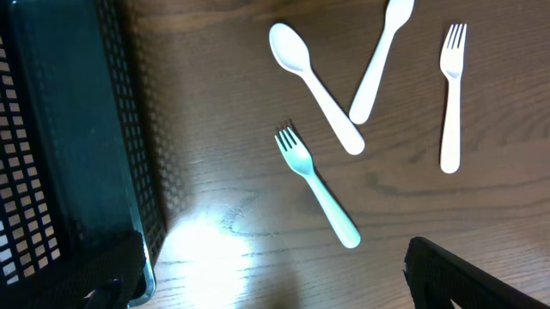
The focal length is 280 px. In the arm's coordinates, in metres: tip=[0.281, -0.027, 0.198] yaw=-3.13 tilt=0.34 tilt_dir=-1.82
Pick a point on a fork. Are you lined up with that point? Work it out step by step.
Fork: pixel (296, 155)
Where the gripper would land: (255, 166)
Gap right in the picture ~ 0.044 m
Gap up in the picture ~ 0.012 m
Picture right, in the arm's axes = (cos(yaw), sin(yaw)) = (cos(-3.13), sin(-3.13)) = (-1.000, -0.012)
Picture up, in the arm's axes = (-sin(yaw), cos(yaw)) = (0.012, -1.000)
Move = gap right * picture right + gap up * picture up = 0.044 * (-1.000, -0.012) + 0.012 * (0.012, -1.000) = (-0.044, -0.013) m
Target = tip + move = (0.281, -0.027) + (-0.044, -0.013) = (0.237, -0.040) m
Distance to move = sqrt((-0.044)**2 + (-0.013)**2) = 0.046 m
Lined up (within 0.02 m)? 0.046 >= 0.02, so no
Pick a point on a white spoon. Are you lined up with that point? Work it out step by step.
White spoon: pixel (289, 48)
Where the gripper would land: (255, 166)
Gap right in the picture ~ 0.033 m
Gap up in the picture ~ 0.123 m
Picture right, in the arm's axes = (cos(yaw), sin(yaw)) = (cos(-3.13), sin(-3.13)) = (-1.000, -0.012)
Picture up, in the arm's axes = (-sin(yaw), cos(yaw)) = (0.012, -1.000)
Move = gap right * picture right + gap up * picture up = 0.033 * (-1.000, -0.012) + 0.123 * (0.012, -1.000) = (-0.032, -0.123) m
Target = tip + move = (0.281, -0.027) + (-0.032, -0.123) = (0.249, -0.150) m
Distance to move = sqrt((-0.032)**2 + (-0.123)**2) = 0.127 m
Lined up (within 0.02 m)? 0.127 >= 0.02, so no
